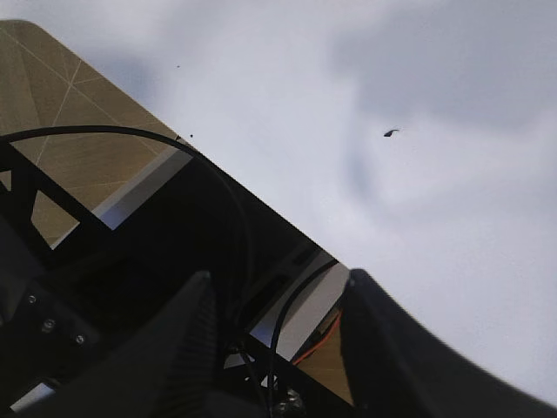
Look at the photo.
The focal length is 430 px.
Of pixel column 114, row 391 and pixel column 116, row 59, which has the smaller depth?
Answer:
Pixel column 114, row 391.
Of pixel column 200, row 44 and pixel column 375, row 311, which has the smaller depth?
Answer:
Pixel column 375, row 311.
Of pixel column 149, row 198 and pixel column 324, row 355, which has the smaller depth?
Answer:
Pixel column 149, row 198.
